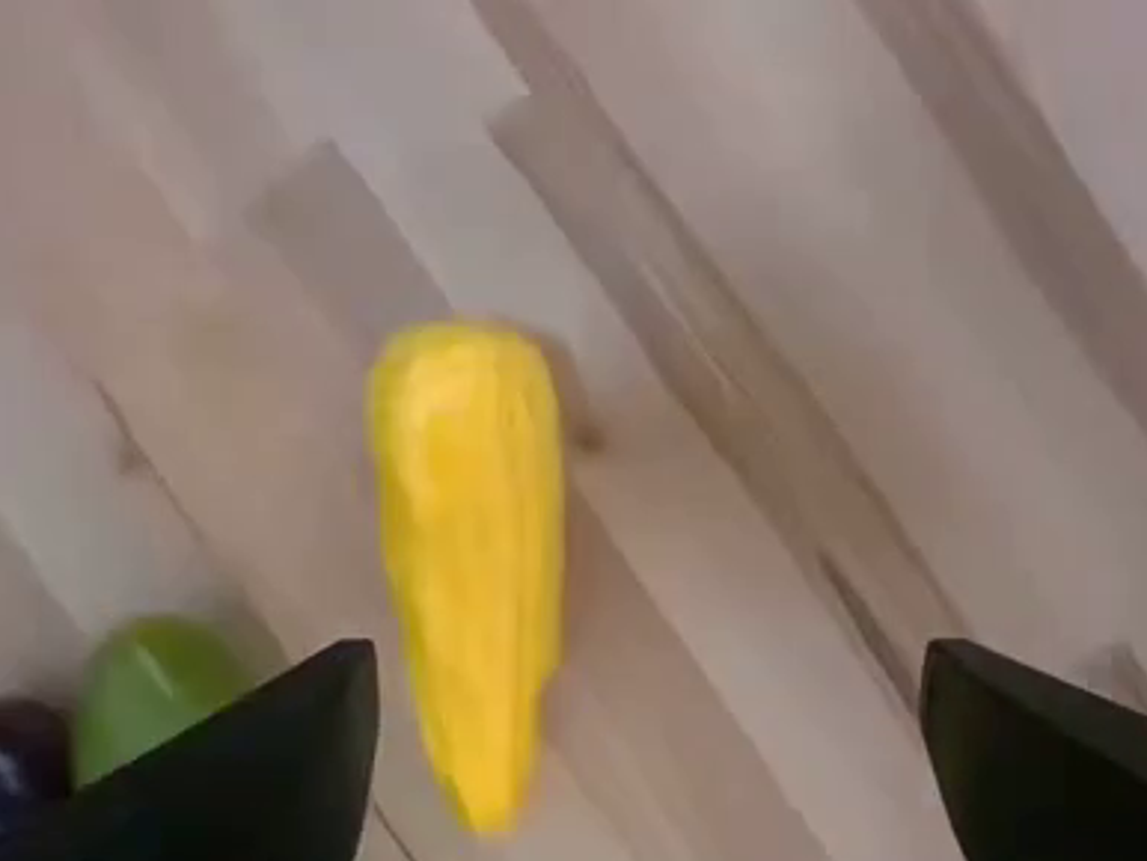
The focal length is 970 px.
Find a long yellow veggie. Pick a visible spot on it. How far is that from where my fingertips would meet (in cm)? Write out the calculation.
Where the fingertips would meet: at (673, 692), depth ≈ 10.9 cm
Long yellow veggie: at (465, 429), depth ≈ 19.8 cm
Forward = object depth - fingertip depth = 19.8 - 10.9 = 8.9 cm
Right of the fingertips ≈ -3.4 cm
Down from the fingertips ≈ -3.9 cm
Total distance = √(forward² + right² + down²) = √(8.9² + (-3.4)² + (-3.9)²) = 10.3 cm
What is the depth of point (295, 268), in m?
0.23
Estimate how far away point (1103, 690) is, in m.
0.23
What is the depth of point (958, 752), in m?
0.10
